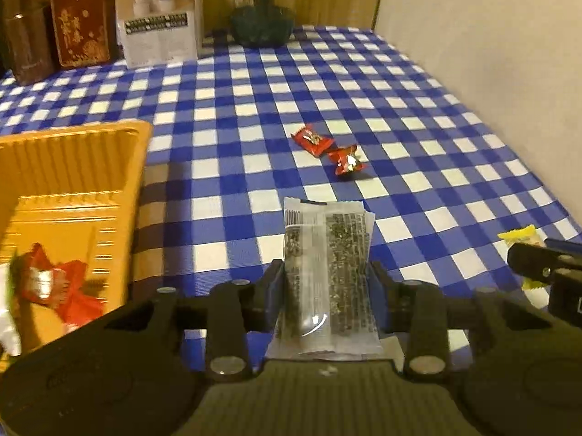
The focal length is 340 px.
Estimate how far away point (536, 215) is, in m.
0.348
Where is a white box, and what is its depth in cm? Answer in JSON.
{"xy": [160, 20], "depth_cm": 45.8}
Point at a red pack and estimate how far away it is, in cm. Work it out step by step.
Pixel: (307, 138)
Edge pixels: (299, 129), (326, 149)
Apparent size = sqrt((326 - 299)**2 + (149 - 129)**2) = 34 px
Actual size ~ 3.8 cm
Distance from the camera = focal length * actual size / apparent size = 340 * 3.8 / 34 = 38.0 cm
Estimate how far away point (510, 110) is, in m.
0.438
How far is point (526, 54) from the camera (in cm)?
38.8
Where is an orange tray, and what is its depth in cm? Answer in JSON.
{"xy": [63, 189], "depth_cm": 28.0}
